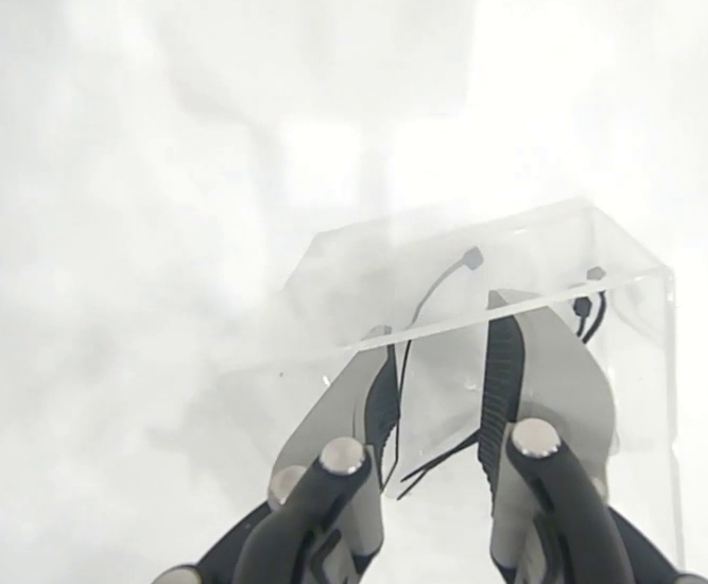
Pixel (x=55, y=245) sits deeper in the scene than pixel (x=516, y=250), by 2.4 centimeters.
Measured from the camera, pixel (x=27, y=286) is 15.5 centimeters away.
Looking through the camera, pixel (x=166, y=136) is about 13.0 centimeters away.
